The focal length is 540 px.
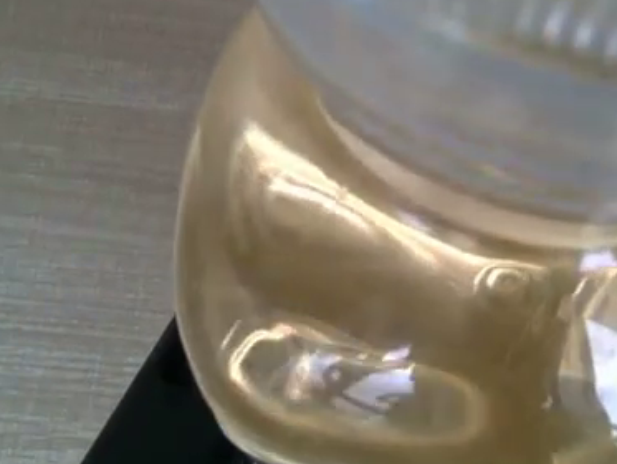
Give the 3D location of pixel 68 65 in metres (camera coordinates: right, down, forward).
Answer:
(-0.096, -0.067, 0.228)

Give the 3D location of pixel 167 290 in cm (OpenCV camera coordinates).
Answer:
(-4.8, 2.0, 19.2)

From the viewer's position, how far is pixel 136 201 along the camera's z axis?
205mm

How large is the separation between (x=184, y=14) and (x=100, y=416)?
0.564ft

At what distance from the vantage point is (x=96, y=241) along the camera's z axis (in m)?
0.197

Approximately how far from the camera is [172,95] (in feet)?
0.746

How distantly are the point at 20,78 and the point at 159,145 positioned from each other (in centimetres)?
6.1

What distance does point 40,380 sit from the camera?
174 millimetres

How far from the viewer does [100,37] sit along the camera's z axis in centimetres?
23.6

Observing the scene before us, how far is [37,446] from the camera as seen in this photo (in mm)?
166

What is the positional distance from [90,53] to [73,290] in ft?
0.339

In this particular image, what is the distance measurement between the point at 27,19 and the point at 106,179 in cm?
8.6

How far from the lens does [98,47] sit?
234 millimetres

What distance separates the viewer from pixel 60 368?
177 mm

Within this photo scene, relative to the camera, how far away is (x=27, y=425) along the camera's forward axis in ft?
0.552

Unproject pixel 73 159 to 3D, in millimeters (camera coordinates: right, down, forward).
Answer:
(-86, -27, 210)

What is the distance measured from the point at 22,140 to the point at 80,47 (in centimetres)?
4.9
